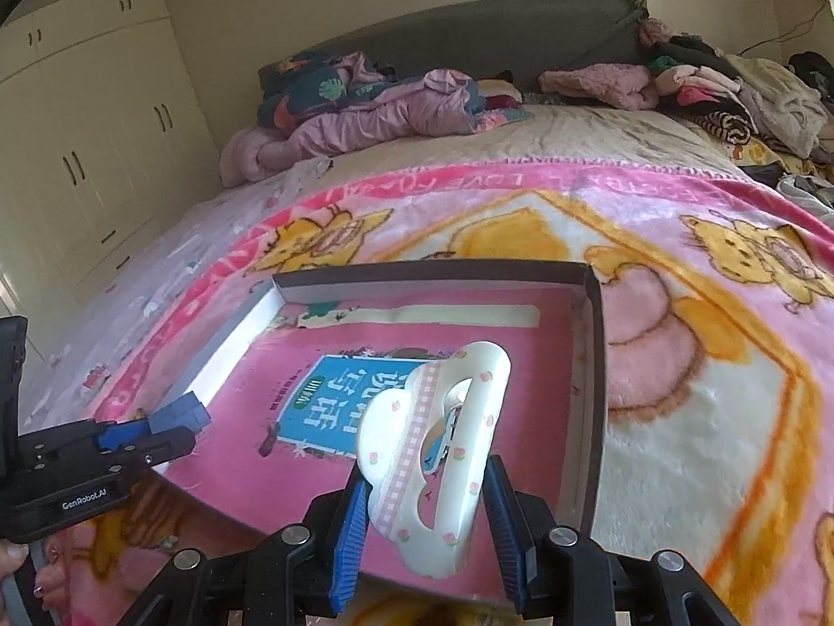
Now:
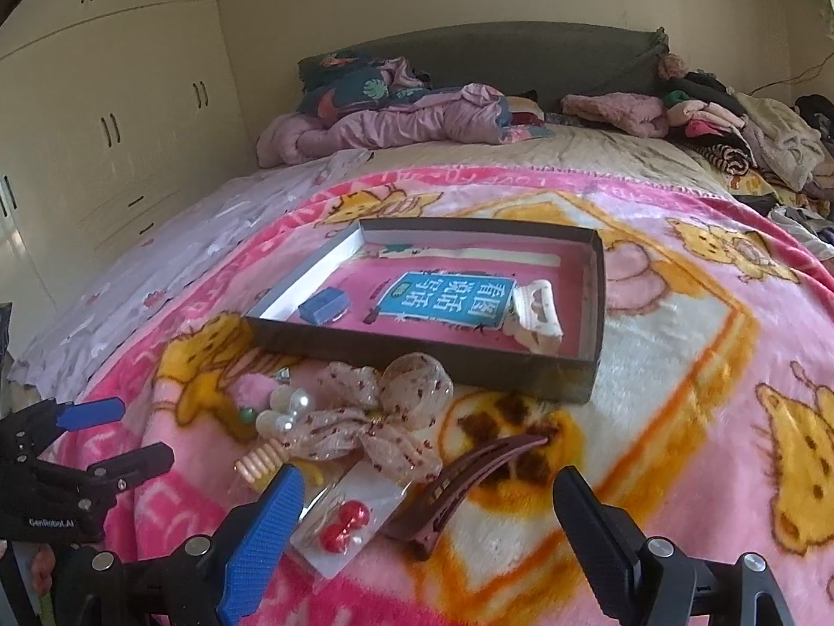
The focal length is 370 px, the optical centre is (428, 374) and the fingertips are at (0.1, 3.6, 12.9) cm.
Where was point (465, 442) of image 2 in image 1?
out of view
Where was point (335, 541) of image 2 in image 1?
out of view
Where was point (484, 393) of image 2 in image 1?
[400, 603]
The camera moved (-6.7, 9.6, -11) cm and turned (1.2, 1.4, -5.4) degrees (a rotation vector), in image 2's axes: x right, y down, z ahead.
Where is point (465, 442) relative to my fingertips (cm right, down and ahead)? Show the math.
Same point in image 1: out of view, so can't triangulate
Estimated depth ~ 22.9 cm
Right of the camera = (x - centre x) * depth / focal length = (465 - 428) * 22.9 / 370 = 2.3 cm
Down from the camera = (y - centre y) * depth / focal length = (442 - 374) * 22.9 / 370 = 4.2 cm
From the fingertips = (right, down, depth) - fingertips = (2.3, 4.2, 22.9) - (0.1, 3.6, 12.9) = (2.2, 0.6, 10.0) cm
If I closed now, would that point be between the fingertips? no
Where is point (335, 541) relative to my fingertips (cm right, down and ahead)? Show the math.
Same point in image 1: out of view, so can't triangulate
Estimated depth ~ 18.1 cm
Right of the camera ~ -5.0 cm
Down from the camera ~ 9.0 cm
From the fingertips = (right, down, depth) - fingertips = (-5.0, 9.0, 18.1) - (0.1, 3.6, 12.9) = (-5.1, 5.4, 5.2) cm
If I closed now, would that point be between the fingertips? no
